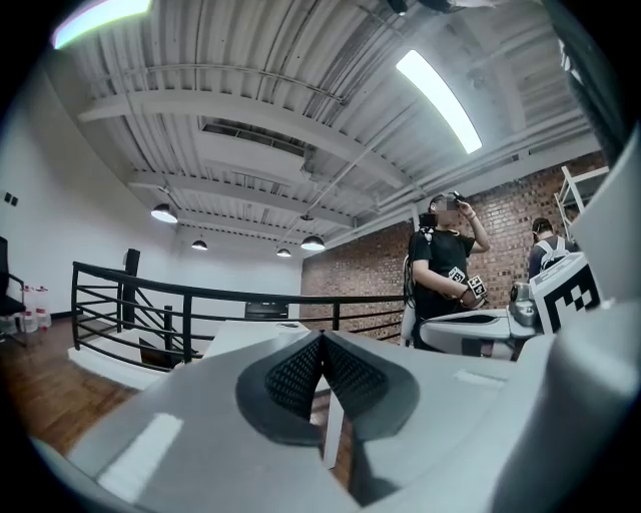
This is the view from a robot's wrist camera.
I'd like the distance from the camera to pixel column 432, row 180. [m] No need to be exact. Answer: It's roughly 1.93 meters from the lens.
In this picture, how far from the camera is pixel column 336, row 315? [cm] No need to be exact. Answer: About 155 centimeters.
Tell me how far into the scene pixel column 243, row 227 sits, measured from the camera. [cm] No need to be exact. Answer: It's about 461 centimeters away.
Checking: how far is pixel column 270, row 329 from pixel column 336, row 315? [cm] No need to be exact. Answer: 79 centimeters
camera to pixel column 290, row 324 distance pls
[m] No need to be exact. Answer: It's roughly 1.12 meters from the lens.
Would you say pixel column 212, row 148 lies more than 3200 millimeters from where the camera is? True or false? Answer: false
